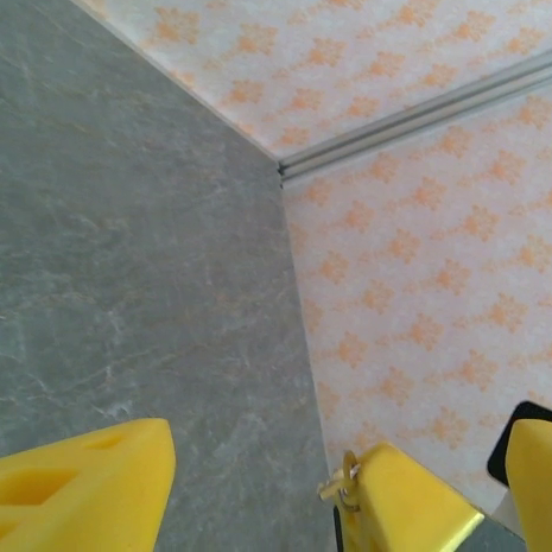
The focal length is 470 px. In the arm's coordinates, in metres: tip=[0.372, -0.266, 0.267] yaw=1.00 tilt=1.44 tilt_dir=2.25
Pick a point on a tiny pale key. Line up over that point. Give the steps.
Tiny pale key: pixel (347, 486)
Where the gripper would land: left of the picture
Gap right in the picture ~ 0.067 m
Gap up in the picture ~ 0.017 m
Picture right, in the arm's axes = (cos(yaw), sin(yaw)) = (cos(1.00), sin(1.00)) = (0.540, 0.841)
Picture up, in the arm's axes = (-sin(yaw), cos(yaw)) = (-0.841, 0.540)
Move = gap right * picture right + gap up * picture up = 0.067 * (0.540, 0.841) + 0.017 * (-0.841, 0.540) = (0.022, 0.066) m
Target = tip + move = (0.372, -0.266) + (0.022, 0.066) = (0.394, -0.200) m
Distance to move = sqrt(0.022**2 + 0.066**2) = 0.070 m
Already lined up (within 0.02 m)? 0.070 >= 0.02, so no
